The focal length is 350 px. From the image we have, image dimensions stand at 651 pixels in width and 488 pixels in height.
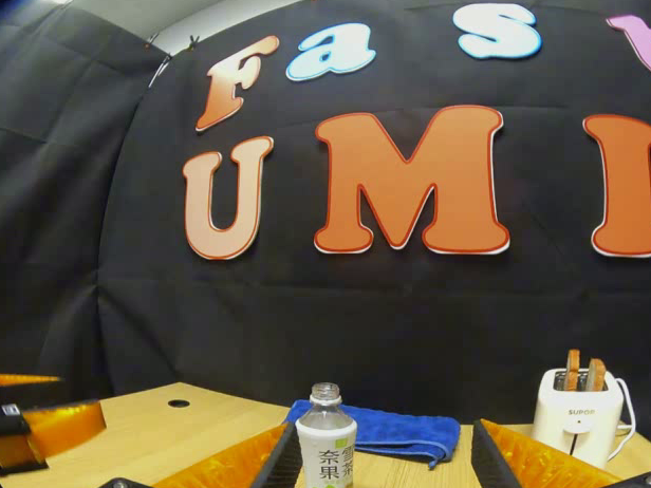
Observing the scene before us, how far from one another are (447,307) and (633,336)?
0.359 m

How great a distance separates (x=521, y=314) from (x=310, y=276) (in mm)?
404

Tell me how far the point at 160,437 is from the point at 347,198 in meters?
0.639

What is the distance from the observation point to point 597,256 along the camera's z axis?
1.437 ft

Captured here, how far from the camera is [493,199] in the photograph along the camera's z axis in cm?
52.6

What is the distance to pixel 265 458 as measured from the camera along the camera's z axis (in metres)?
0.103

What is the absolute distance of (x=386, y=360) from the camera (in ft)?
1.942

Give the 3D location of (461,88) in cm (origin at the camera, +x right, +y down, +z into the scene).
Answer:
(25.3, -36.5, 58.1)

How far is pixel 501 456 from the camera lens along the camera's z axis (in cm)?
8.9

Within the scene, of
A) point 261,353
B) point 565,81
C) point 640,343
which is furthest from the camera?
point 261,353

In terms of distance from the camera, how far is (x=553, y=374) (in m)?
0.419

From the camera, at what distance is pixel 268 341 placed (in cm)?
70.4

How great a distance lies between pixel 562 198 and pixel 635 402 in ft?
1.522

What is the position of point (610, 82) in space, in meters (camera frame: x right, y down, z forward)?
(0.544, -0.405, 0.434)

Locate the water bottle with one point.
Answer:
(330,470)

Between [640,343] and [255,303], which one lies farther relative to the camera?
[255,303]

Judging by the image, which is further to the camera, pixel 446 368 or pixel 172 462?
pixel 446 368

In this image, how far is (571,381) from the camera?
0.349 metres
